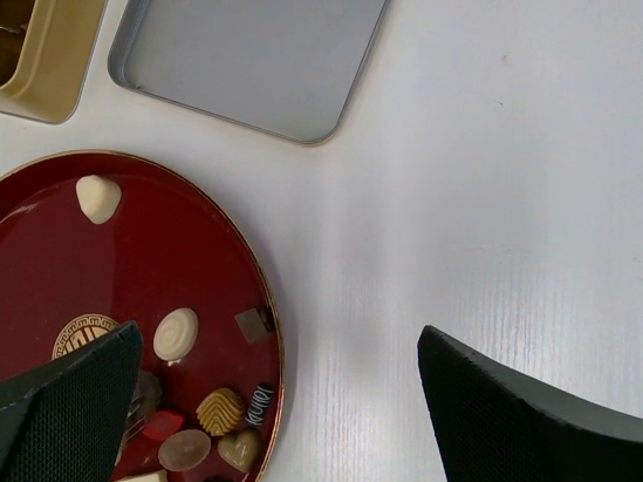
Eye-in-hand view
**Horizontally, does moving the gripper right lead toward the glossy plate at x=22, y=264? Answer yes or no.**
no

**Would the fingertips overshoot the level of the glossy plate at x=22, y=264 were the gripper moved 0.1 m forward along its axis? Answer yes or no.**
no

